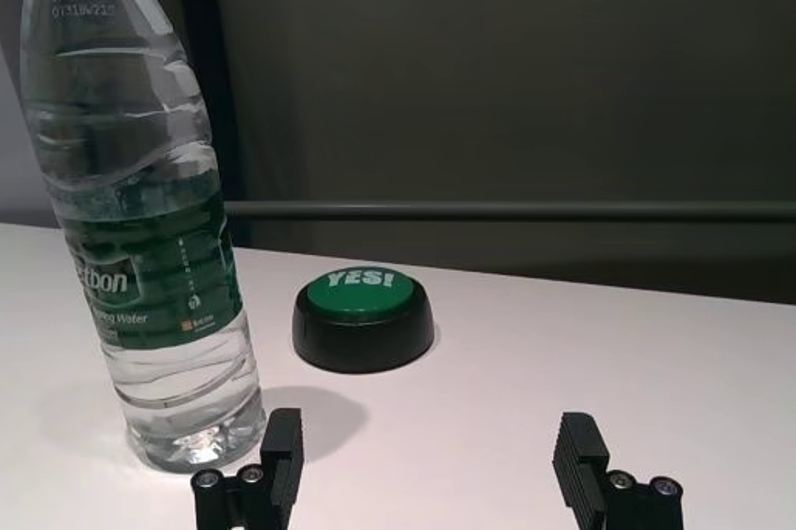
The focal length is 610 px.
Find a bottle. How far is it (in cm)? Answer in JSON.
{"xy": [113, 105], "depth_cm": 20.5}
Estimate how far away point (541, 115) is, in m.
0.830
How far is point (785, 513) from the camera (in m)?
0.251
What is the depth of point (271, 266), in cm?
50.3
